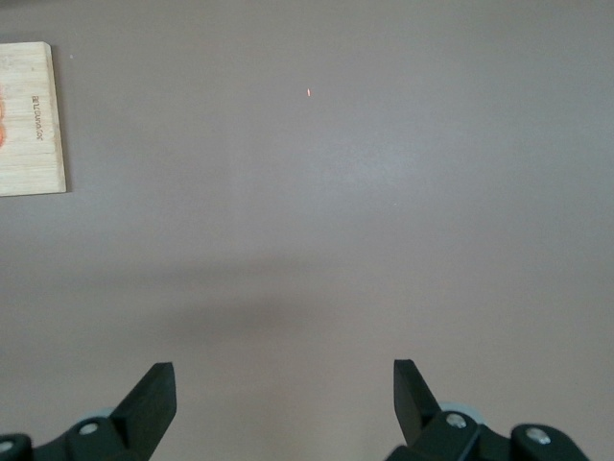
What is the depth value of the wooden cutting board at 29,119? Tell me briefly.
Depth: 0.591 metres.
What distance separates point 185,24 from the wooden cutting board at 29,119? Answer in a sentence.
It's about 0.294 metres.
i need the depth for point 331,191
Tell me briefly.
Approximately 0.612 metres.
